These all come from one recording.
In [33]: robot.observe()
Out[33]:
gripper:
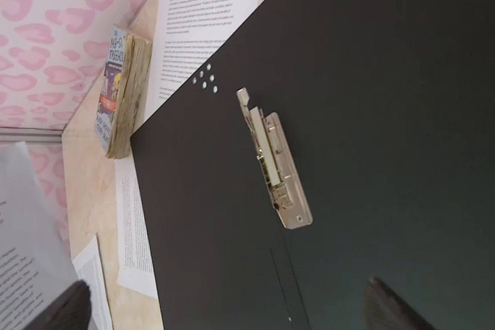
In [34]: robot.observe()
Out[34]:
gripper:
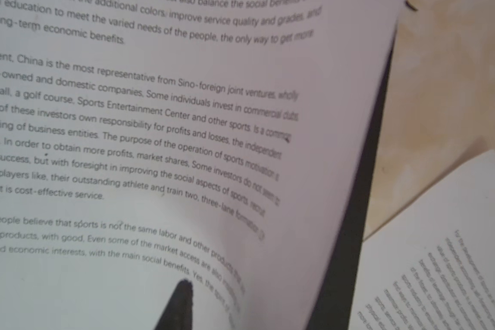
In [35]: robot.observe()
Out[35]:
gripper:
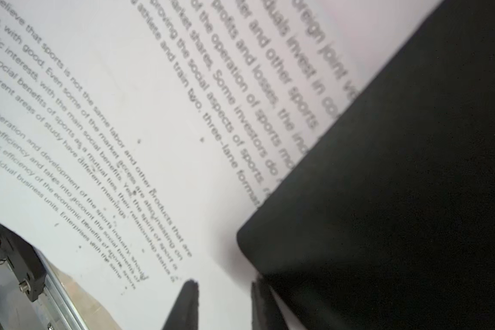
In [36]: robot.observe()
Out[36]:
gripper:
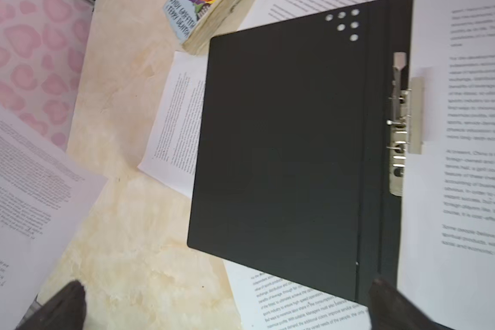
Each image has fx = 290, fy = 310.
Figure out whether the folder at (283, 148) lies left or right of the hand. right
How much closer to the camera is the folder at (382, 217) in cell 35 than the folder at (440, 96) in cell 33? 124 mm
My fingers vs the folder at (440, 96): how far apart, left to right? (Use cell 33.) 141 mm to the right
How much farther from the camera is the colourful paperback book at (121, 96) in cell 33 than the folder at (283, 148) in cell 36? 101 mm
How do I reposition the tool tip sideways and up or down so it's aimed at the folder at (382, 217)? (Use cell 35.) 34 mm to the right / 45 mm up
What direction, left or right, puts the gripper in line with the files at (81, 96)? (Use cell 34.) left
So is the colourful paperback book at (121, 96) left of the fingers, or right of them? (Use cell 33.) left
